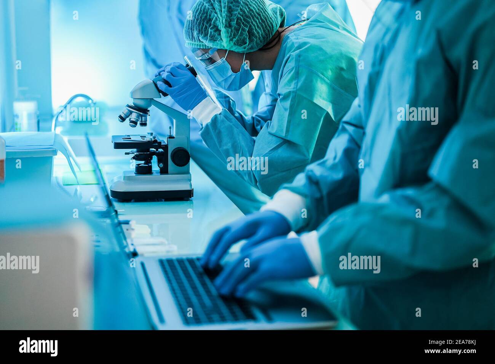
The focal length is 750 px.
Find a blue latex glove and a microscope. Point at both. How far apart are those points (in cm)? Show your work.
Blue latex glove: at (265, 266), depth ≈ 118.6 cm
Microscope: at (153, 150), depth ≈ 198.0 cm
Difference in the image plane ≈ 35.3 cm
Depth difference = 198.0 - 118.6 = 79.4 cm
Distance = √(difference in the image plane² + depth difference²) = √(35.3² + 79.4²) = 86.9 cm
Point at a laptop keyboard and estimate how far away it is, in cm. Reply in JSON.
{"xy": [201, 294], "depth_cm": 125.7}
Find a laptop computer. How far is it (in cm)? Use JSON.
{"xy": [203, 301], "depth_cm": 123.9}
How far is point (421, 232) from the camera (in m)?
1.139
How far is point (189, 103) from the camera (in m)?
1.963
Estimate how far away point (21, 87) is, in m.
2.636
